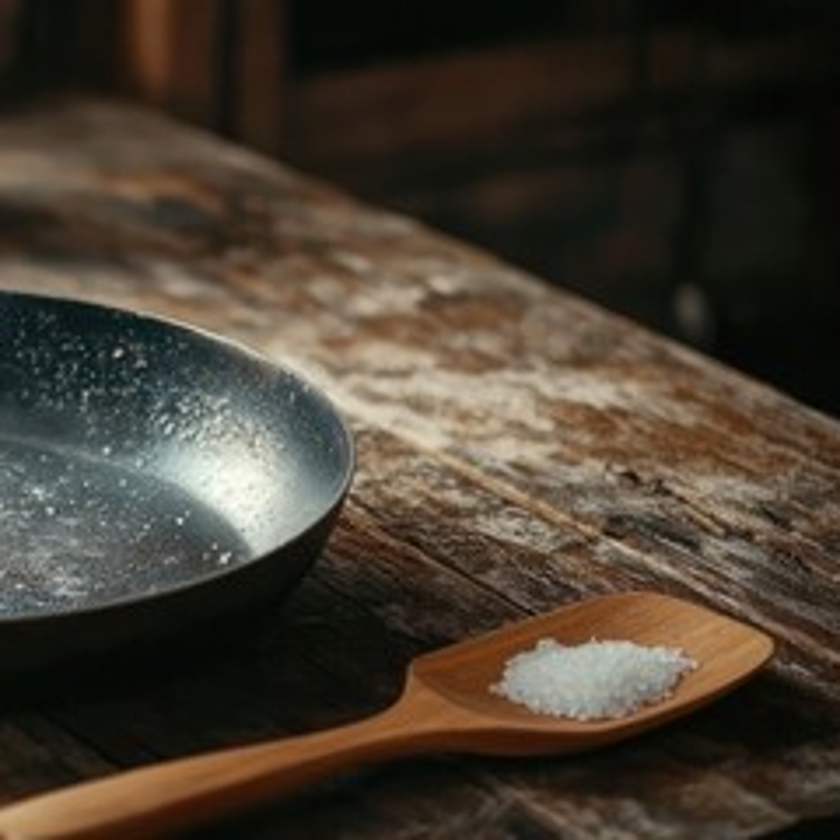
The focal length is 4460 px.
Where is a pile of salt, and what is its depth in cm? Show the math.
Location: (593, 677)
Edges: (495, 687), (694, 666)
Span in the image = √((694 - 495)² + (687 - 666)²) = 200 px
Real span ≈ 5.8 cm
Distance from the camera = focal length × real span / span in the image = 4460 × 5.8 / 200 = 129.3 cm
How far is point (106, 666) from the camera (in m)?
1.276
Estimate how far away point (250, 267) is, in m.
1.714
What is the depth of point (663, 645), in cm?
133.5
